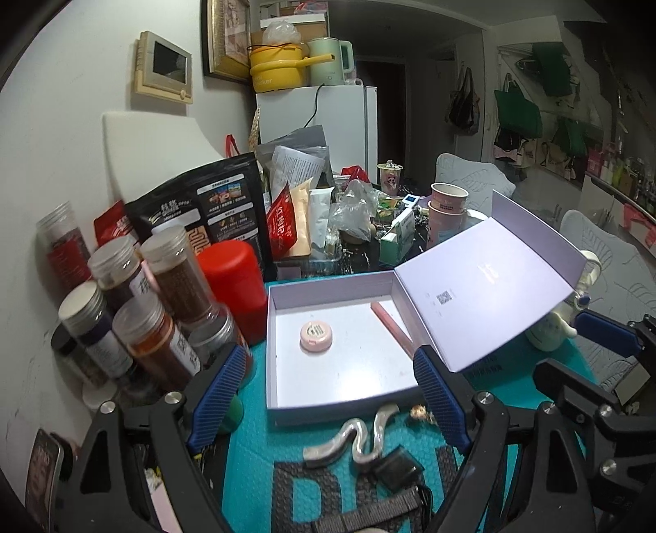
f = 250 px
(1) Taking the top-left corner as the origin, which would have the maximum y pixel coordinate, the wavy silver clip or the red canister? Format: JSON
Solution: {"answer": "the wavy silver clip"}
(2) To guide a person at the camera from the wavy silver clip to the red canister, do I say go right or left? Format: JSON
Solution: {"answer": "left"}
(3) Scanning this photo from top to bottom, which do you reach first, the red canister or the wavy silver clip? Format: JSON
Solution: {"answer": "the red canister"}
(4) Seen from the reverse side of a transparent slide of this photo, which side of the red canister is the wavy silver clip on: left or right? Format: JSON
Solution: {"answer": "left"}
